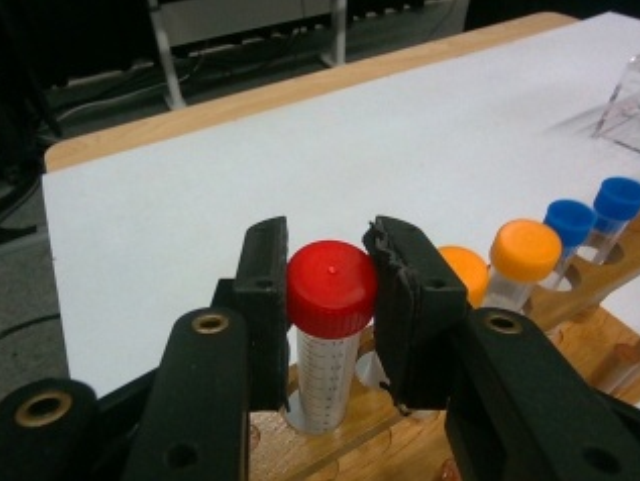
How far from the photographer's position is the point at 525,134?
44.1 centimetres

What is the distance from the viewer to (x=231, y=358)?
0.063 metres

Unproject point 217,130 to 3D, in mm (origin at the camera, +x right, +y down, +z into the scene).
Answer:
(-109, -116, 454)

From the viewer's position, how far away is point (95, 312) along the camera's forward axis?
0.943ft

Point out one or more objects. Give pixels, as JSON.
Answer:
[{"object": "clear graduated tube", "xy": [326, 362]}]

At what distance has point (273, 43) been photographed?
221.4 cm

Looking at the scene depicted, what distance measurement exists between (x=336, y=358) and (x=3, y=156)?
1579 millimetres

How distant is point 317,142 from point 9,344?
1006mm

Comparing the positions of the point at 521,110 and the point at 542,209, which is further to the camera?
the point at 521,110

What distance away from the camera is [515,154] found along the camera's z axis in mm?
417

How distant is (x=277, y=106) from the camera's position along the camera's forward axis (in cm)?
52.5

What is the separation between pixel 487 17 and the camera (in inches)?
59.92

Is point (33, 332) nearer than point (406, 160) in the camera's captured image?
No

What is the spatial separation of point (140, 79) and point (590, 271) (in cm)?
215.0

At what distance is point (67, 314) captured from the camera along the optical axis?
0.287 m

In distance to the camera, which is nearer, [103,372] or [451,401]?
[451,401]

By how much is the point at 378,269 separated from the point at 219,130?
15.69 inches

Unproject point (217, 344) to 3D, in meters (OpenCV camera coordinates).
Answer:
(-0.016, 0.016, 0.065)
